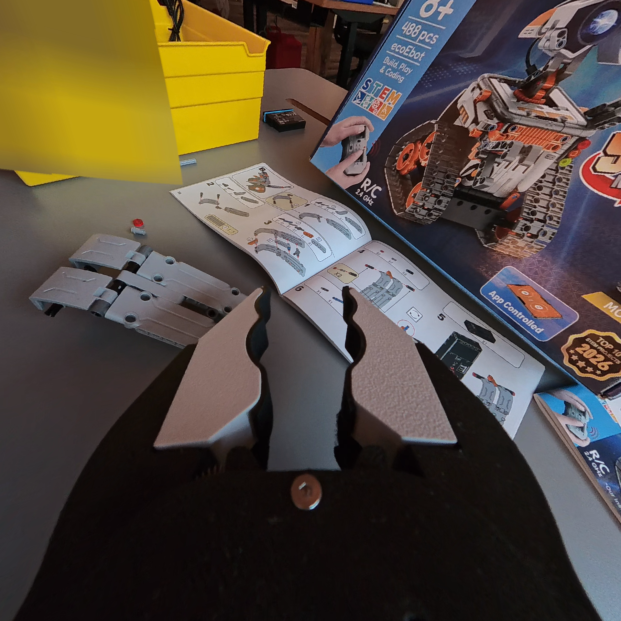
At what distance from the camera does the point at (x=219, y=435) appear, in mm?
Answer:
about 64 millimeters
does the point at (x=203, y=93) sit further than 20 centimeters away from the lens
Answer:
yes
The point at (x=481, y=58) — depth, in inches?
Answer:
about 7.7 inches
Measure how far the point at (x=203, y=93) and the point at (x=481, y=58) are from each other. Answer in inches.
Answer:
about 10.4 inches
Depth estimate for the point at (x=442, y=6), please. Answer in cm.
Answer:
about 21.2 centimeters
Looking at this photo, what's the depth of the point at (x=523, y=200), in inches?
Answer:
about 7.1 inches
